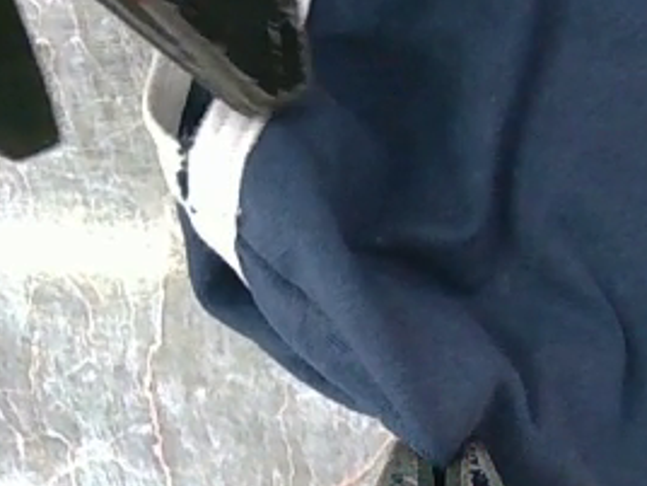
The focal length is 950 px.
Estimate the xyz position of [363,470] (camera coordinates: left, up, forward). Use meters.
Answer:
(-0.009, -0.049, 0.201)

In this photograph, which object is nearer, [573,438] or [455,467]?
[455,467]

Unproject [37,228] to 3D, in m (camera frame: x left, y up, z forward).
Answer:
(0.067, 0.003, 0.237)

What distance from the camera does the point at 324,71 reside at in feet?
0.560

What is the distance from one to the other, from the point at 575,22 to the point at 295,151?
5.8 centimetres

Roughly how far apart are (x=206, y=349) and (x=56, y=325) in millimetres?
43

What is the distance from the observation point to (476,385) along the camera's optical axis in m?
0.141

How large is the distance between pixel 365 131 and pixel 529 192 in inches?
1.22

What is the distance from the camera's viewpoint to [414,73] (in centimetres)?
17.2

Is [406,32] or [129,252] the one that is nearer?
[406,32]

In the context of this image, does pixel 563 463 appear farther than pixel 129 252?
No

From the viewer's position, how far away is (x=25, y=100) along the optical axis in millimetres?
187

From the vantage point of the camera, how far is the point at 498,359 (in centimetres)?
15.4

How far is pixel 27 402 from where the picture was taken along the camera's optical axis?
246 millimetres

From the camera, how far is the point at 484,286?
0.164 meters

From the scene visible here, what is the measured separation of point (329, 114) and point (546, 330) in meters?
0.052

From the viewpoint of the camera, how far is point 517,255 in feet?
0.545

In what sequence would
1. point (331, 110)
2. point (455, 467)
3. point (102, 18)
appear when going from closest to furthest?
1. point (455, 467)
2. point (331, 110)
3. point (102, 18)

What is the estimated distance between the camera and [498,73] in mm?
166

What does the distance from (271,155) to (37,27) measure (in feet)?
0.360

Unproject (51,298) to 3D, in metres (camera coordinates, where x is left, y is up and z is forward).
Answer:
(0.064, -0.014, 0.237)

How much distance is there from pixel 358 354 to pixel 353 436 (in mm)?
70

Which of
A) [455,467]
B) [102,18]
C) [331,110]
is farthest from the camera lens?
[102,18]
